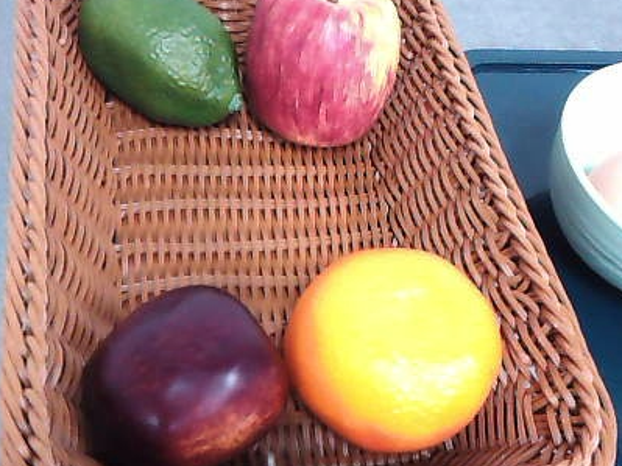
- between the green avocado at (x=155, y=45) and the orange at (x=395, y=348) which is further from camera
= green avocado
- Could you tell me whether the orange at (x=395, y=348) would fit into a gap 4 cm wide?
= No.
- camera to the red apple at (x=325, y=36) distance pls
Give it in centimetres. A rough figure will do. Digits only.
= 30
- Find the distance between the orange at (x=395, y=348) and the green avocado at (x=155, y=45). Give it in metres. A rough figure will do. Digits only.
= 0.18
